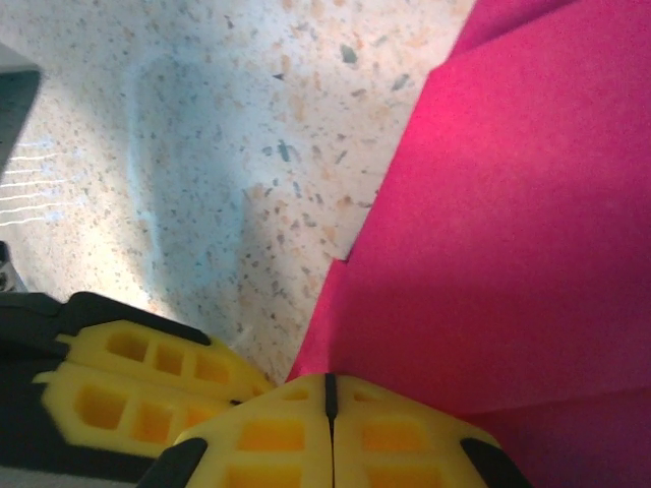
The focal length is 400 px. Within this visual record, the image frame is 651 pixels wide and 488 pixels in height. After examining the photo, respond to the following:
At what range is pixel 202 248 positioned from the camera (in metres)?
0.130

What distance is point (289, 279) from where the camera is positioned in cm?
10.2

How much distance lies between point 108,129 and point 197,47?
0.258ft

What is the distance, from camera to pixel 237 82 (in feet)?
0.319

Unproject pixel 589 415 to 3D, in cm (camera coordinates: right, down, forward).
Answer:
(3.9, 2.5, 5.8)

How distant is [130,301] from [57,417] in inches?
4.88

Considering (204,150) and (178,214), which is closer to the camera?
(204,150)

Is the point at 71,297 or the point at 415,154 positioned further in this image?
the point at 71,297

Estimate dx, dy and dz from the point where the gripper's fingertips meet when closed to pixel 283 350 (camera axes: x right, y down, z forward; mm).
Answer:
(-14, -6, 19)

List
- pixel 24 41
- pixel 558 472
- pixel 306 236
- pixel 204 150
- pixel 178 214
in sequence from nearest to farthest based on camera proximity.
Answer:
pixel 558 472
pixel 306 236
pixel 204 150
pixel 178 214
pixel 24 41

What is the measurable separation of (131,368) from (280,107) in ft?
0.235

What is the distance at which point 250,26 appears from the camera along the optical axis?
8.9 cm

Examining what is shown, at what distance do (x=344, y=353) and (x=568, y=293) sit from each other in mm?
48

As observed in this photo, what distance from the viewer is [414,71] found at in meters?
0.065

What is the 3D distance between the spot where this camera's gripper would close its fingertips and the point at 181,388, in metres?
0.038

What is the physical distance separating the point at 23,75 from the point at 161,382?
71mm

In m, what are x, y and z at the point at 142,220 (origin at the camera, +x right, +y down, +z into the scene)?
(-0.073, -0.011, 0.158)

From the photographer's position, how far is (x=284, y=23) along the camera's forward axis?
0.082 m

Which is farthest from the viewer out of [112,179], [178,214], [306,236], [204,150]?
[112,179]

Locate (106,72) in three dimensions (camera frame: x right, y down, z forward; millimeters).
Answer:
(-84, -67, 149)

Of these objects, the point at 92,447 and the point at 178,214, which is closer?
the point at 92,447

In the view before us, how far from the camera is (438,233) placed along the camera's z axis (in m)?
0.066

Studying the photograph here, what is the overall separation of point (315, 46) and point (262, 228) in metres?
0.046

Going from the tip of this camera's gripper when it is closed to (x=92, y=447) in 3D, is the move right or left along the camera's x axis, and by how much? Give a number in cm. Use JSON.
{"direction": "left", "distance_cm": 4.6}

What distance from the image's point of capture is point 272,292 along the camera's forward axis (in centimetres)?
10.8

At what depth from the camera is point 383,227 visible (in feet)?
0.245

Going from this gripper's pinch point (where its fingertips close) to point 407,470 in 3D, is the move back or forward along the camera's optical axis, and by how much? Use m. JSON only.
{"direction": "back", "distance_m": 0.036}
